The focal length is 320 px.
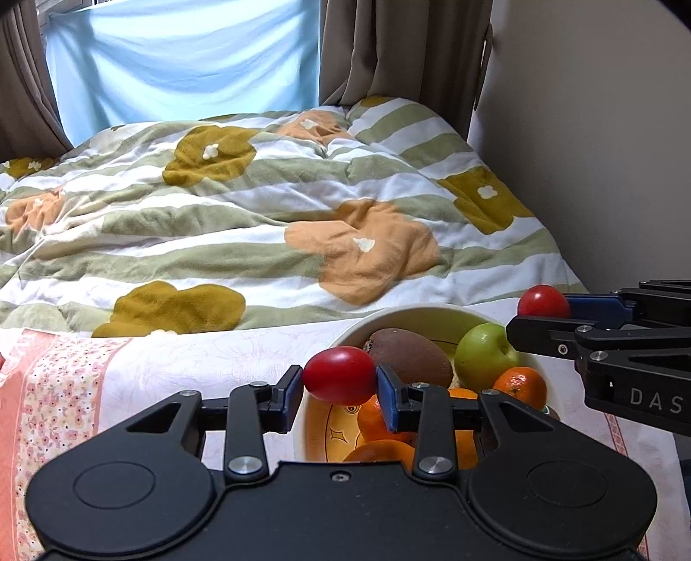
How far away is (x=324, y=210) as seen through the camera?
25.13 inches

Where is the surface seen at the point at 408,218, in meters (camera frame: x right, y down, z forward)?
(0.134, -0.163, 0.619)

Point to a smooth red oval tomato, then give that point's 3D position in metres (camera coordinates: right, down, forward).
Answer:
(338,375), at (-0.001, 0.034, 0.145)

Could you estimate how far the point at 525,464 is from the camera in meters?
0.054

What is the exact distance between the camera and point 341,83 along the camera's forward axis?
94.9 cm

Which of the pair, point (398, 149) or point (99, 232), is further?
point (398, 149)

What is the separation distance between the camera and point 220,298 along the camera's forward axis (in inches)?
19.36

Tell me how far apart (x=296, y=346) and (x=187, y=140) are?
770 millimetres

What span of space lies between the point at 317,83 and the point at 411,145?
0.580 m

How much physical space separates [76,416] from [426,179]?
751 mm

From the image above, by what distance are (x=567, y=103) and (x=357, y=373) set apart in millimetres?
1000

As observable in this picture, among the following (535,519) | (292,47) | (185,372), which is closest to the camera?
(535,519)

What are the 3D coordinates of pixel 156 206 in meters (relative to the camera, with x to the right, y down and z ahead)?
(-0.407, -0.206, 0.606)

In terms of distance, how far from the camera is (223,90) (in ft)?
3.380

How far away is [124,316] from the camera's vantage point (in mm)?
470

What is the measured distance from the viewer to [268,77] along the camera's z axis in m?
1.039

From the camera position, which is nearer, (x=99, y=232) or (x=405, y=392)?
(x=405, y=392)

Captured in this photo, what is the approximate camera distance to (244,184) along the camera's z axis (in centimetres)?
64.9
